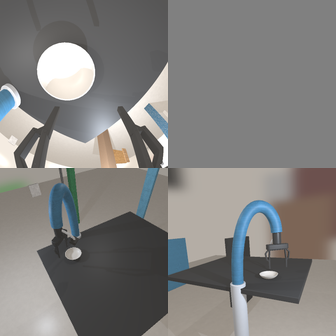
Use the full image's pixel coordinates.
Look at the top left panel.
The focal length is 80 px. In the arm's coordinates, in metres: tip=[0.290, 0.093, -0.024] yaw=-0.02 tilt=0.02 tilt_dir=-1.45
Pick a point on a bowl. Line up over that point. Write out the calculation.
Bowl: pixel (66, 71)
Going straight down, the gripper lands at: (87, 90)
Gap right in the picture: about -0.050 m
Gap up in the picture: about 0.047 m
Picture right, in the arm's axes = (cos(yaw), sin(yaw)) = (cos(-0.02), sin(-0.02)) = (1.000, -0.020)
Picture up, in the arm's axes = (-sin(yaw), cos(yaw)) = (0.020, 1.000)
Move = gap right * picture right + gap up * picture up = -0.050 * (1.000, -0.020) + 0.047 * (0.020, 1.000) = (-0.049, 0.048) m
New position = tip + move = (0.290, 0.093) + (-0.049, 0.048) = (0.241, 0.141) m
Length of the move = sqrt((-0.049)^2 + 0.048^2) = 0.069 m
Lined up before moving (within 0.02 m)? 0.069 >= 0.02, so no
